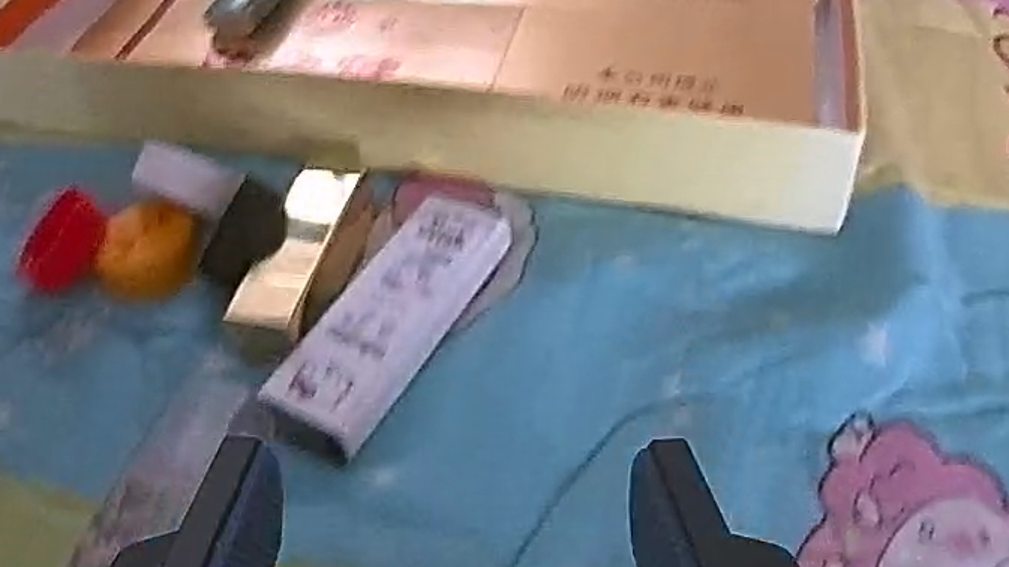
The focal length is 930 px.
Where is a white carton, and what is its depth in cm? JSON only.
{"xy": [395, 342], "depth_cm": 21.0}
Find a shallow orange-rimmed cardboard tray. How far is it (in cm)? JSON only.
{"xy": [422, 110], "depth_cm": 25.2}
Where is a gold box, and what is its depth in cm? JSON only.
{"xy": [302, 263], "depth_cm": 22.7}
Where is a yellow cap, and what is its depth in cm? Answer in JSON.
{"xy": [147, 248], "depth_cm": 24.3}
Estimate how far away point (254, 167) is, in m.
0.280
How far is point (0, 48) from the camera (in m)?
0.318
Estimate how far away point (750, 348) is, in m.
0.211
